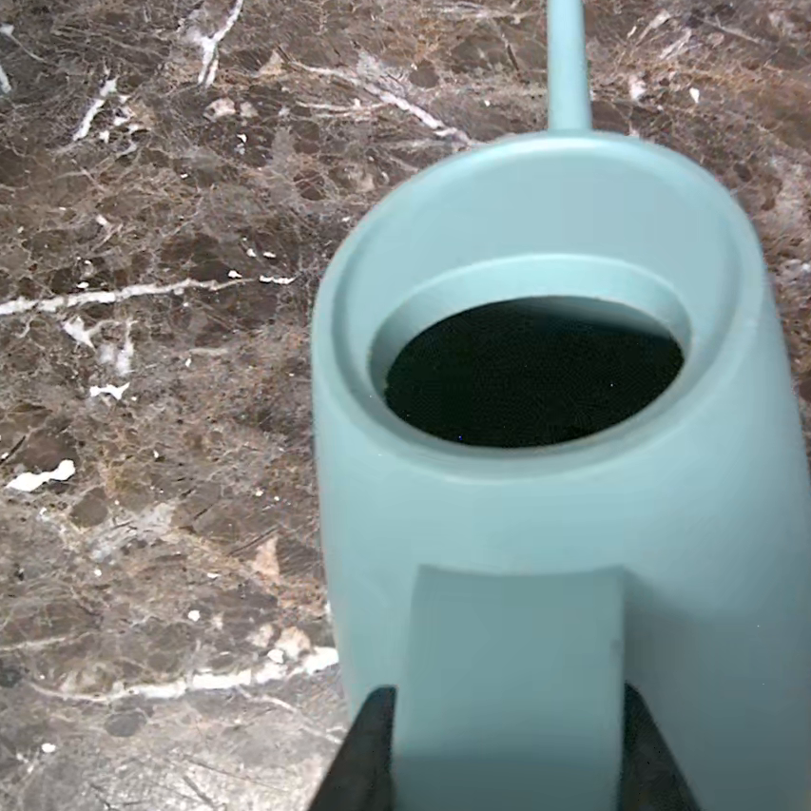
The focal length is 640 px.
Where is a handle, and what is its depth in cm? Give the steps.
Location: (511, 672)
Edge pixels: (395, 729), (622, 733)
Apparent size = √((622 - 395)² + (733 - 729)²) = 227 px
True size ≈ 2.5 cm
Distance from the camera = focal length × true size / apparent size = 640 × 2.5 / 227 = 7.0 cm
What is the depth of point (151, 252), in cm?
32.4
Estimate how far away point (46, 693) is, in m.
0.266
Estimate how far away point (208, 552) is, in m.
0.280
